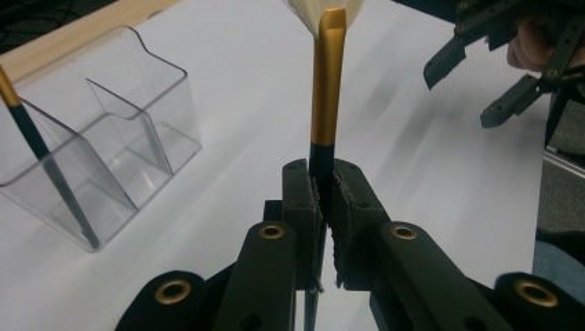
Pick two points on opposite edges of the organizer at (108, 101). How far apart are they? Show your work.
Real span ≈ 12.9 cm
Edge pixels: (21, 205), (162, 60)
Span in pixels = √((162 − 21)² + (205 − 60)²) = 202 px
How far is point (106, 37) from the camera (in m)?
0.210
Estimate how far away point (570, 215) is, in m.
1.090
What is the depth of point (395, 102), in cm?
35.1
